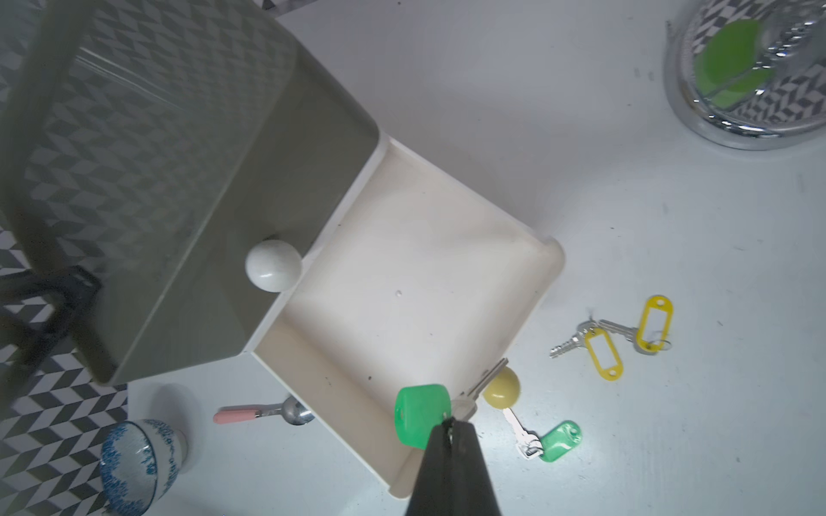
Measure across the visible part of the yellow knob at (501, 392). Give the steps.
Real size ≈ 2.6 cm
Edges: (490, 404), (517, 377)
Apparent size = √((517 − 490)² + (404 − 377)²) = 38 px
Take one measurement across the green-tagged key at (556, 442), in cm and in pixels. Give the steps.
Real size ≈ 4.3 cm
Edges: (543, 452), (579, 427)
Apparent size = √((579 − 543)² + (452 − 427)²) = 44 px
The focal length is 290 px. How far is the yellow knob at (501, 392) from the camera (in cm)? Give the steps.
Distance = focal length × real size / apparent size = 290 × 2.6 / 38 = 19.8 cm
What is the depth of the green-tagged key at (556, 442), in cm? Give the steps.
Distance = focal length × real size / apparent size = 290 × 4.3 / 44 = 28.3 cm
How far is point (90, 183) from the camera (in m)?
0.155
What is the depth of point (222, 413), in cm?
41.7
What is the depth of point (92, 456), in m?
0.465
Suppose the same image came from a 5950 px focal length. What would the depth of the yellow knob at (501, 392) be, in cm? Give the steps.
Distance = focal length × real size / apparent size = 5950 × 2.6 / 38 = 407.1 cm
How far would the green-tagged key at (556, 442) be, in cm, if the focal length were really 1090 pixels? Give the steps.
Distance = focal length × real size / apparent size = 1090 × 4.3 / 44 = 106.5 cm
